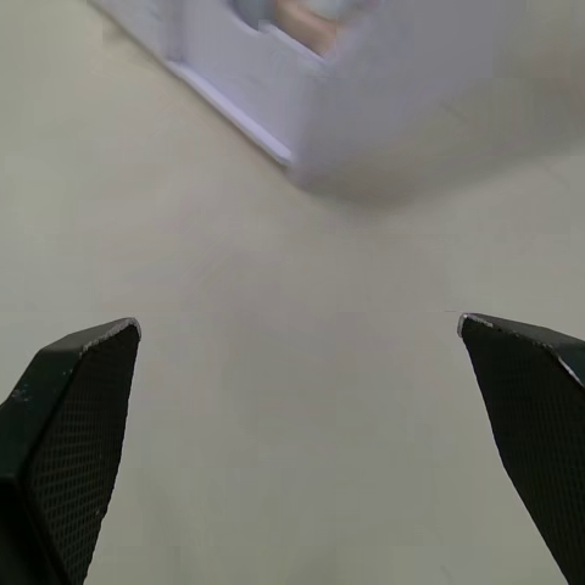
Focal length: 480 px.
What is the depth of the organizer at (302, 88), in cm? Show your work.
Real size ≈ 7.1 cm
Opposite edges: (302, 33), (302, 184)
Size in pixels = 184 − 33 = 151 px
Distance = focal length × real size / size in pixels = 480 × 7.1 / 151 = 22.6 cm
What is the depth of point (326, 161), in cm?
25.1
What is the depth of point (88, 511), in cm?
7.2
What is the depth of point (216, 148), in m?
0.258
